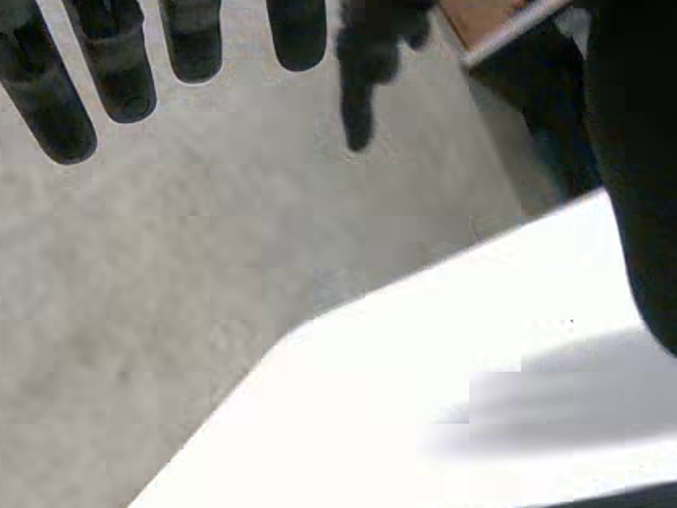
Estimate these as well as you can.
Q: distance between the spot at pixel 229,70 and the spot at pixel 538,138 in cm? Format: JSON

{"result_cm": 105.6}

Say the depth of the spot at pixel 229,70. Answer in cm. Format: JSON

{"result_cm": 101.6}

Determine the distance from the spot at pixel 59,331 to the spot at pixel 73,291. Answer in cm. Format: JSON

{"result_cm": 5.2}

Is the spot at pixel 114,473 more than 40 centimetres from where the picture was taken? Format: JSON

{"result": true}

